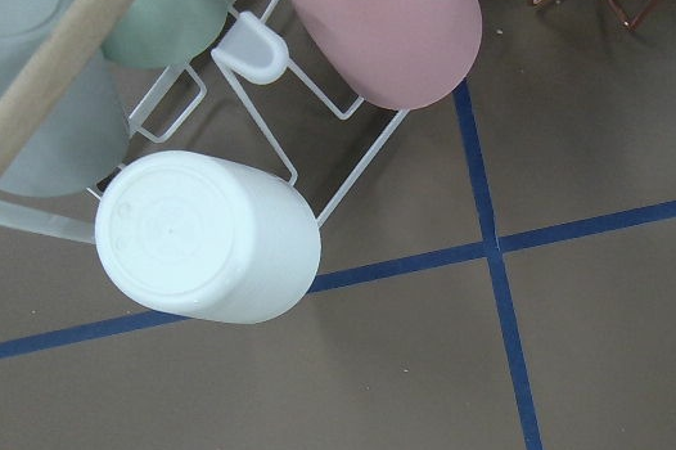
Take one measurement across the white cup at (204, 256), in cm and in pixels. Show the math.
Real span ≈ 5.7 cm
Opposite edges: (192, 317), (223, 160)
Span in pixels = √((223 - 192)² + (317 - 160)²) = 160 px
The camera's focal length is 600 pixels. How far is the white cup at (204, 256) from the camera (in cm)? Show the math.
Distance = focal length × real span / span in pixels = 600 × 5.7 / 160 = 21.4 cm
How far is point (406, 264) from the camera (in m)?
0.362
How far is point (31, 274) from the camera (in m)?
0.370
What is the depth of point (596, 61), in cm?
35.6
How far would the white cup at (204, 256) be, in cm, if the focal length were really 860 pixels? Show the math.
Distance = focal length × real span / span in pixels = 860 × 5.7 / 160 = 30.6 cm
